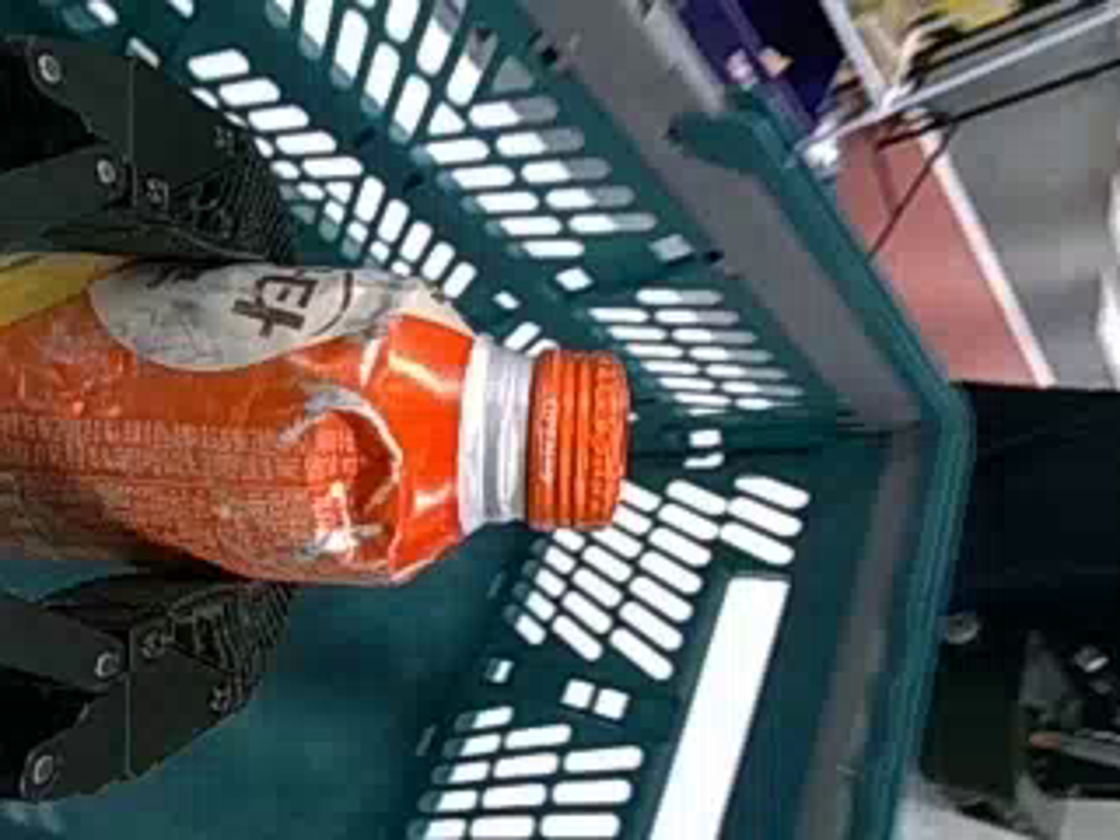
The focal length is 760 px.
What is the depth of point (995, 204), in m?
3.21
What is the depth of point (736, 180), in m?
0.24
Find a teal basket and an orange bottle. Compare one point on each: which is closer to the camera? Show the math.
Teal basket: pixel (939, 526), depth: about 28.6 cm
Orange bottle: pixel (197, 421), depth: about 14.5 cm
Comparison: 14.5 < 28.6
Answer: orange bottle
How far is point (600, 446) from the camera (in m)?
0.17
